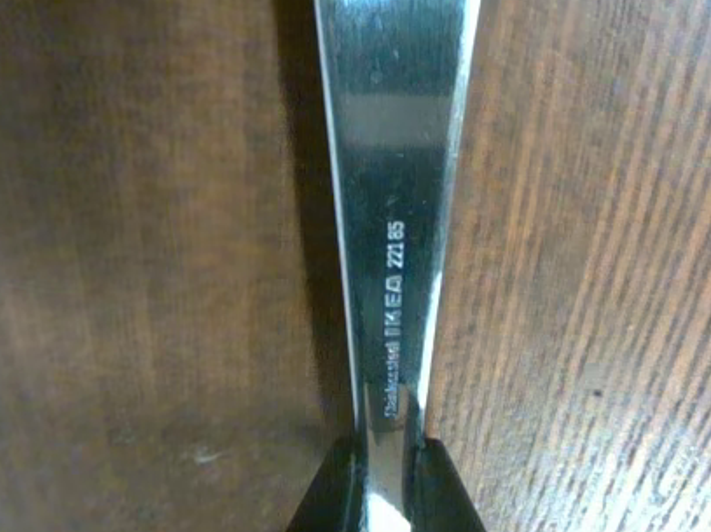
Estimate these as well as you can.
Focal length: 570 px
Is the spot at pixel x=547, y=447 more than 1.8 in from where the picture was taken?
yes
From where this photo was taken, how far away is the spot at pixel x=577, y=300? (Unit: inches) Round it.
approx. 3 in
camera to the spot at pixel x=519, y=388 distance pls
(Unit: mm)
approx. 90 mm
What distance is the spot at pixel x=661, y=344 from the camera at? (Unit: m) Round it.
approx. 0.08 m
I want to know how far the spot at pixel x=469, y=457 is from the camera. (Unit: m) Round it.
approx. 0.10 m
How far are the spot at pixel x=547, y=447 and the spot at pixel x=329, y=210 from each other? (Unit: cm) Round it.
approx. 6 cm
